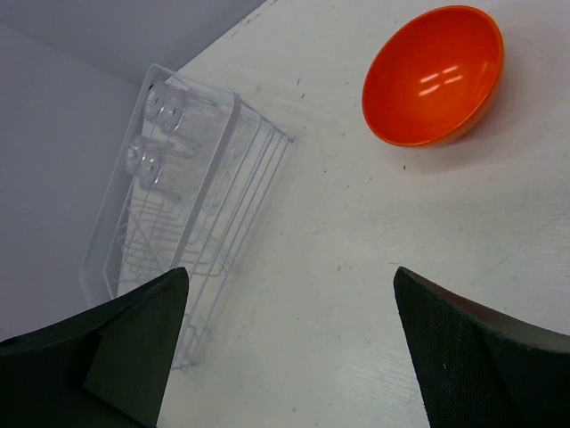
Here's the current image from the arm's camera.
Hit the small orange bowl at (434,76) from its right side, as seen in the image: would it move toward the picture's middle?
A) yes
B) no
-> A
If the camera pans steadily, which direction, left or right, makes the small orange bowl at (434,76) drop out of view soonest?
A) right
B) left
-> B
